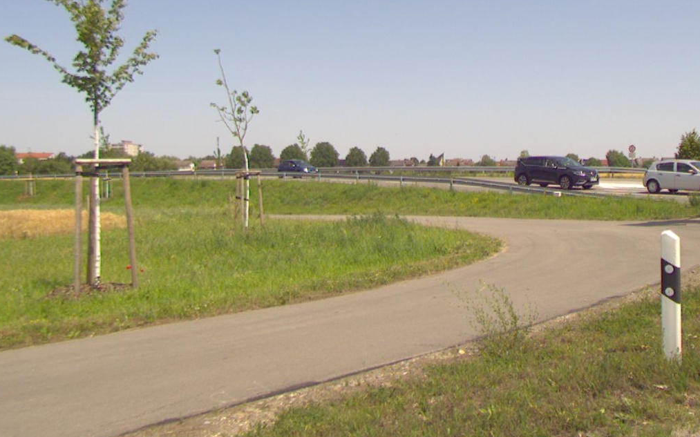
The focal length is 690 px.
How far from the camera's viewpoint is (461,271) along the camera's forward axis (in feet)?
36.3

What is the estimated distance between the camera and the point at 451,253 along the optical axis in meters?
13.3

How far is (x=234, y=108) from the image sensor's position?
63.9 ft

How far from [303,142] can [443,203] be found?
43.3 meters

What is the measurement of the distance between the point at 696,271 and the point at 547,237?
543cm

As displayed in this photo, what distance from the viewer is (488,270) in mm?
11039

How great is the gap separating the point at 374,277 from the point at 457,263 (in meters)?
2.17

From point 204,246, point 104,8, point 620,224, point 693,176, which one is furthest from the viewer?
point 693,176

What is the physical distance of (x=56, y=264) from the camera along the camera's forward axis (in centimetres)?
1418

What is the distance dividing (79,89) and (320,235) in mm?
6762

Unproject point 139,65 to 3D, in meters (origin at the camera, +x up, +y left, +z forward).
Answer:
(2.01, 2.85, 9.47)

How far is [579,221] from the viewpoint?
1894 centimetres

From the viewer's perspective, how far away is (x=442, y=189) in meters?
33.2

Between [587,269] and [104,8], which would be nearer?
[104,8]

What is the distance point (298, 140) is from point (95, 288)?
6281cm

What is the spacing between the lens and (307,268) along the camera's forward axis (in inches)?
442

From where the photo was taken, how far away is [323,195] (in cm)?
3876

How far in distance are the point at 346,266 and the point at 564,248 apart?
15.6ft

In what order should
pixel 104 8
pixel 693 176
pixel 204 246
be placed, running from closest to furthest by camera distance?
pixel 104 8, pixel 204 246, pixel 693 176

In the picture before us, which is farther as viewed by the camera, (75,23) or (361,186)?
(361,186)

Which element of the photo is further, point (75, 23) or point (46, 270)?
point (46, 270)

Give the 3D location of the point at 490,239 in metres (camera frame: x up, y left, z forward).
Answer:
(-0.45, -3.18, 15.37)

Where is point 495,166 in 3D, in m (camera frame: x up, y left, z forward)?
(3.74, -10.85, 50.25)
